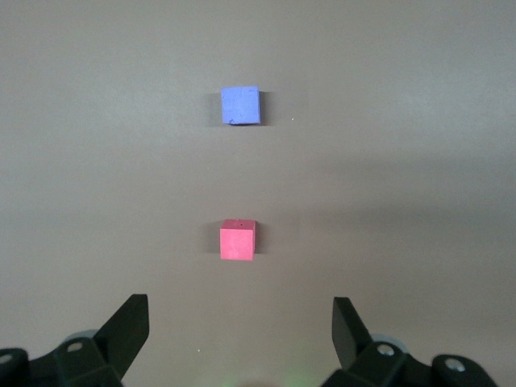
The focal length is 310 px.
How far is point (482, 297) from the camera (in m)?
0.631
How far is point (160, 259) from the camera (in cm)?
64.5
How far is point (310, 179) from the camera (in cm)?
59.7
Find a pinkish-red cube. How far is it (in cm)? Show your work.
Location: (237, 231)
Endpoints: (237, 219), (237, 259)
Size in the image = 259 − 219 = 40 px
True size ≈ 7.6 cm
Depth = focal length × true size ÷ size in the image = 310 × 7.6 ÷ 40 = 58.9 cm
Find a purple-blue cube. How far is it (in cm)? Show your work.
Location: (240, 100)
Endpoints: (239, 86), (241, 124)
Size in the image = √((241 − 239)² + (124 − 86)²) = 38 px
True size ≈ 6.1 cm
Depth = focal length × true size ÷ size in the image = 310 × 6.1 ÷ 38 = 49.8 cm
